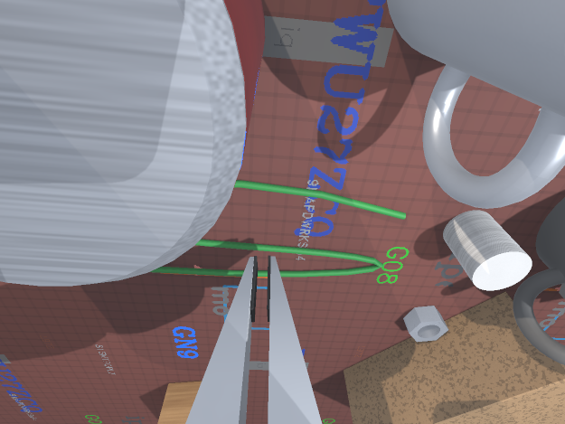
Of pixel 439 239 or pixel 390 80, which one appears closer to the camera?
pixel 390 80

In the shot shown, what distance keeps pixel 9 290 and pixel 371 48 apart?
279mm

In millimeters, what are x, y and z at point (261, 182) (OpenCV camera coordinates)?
(-12, -17, 172)

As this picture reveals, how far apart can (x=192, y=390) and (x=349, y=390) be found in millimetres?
146

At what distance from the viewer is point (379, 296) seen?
9.11 inches

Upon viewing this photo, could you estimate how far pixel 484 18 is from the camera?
0.068 m

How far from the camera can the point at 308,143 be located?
160 millimetres

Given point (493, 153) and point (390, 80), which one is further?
point (493, 153)

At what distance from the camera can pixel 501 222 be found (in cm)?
19.3

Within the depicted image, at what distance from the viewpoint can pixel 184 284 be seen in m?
0.220

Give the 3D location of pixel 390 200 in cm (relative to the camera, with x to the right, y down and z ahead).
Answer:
(6.3, -0.7, 18.1)

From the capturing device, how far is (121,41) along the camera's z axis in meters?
0.035

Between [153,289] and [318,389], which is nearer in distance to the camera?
[153,289]

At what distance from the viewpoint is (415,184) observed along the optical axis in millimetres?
175

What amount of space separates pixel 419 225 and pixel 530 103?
0.269ft

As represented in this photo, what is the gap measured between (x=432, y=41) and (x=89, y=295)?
25.3 centimetres

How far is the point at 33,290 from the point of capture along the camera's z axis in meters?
0.221

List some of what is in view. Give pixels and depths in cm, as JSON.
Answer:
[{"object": "nut", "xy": [422, 319], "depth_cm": 23.0}, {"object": "mug", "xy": [503, 56], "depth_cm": 6.7}, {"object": "box", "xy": [463, 379], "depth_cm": 21.7}, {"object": "cylinder", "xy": [486, 250], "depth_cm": 16.3}, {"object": "can", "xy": [116, 129], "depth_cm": 4.1}]
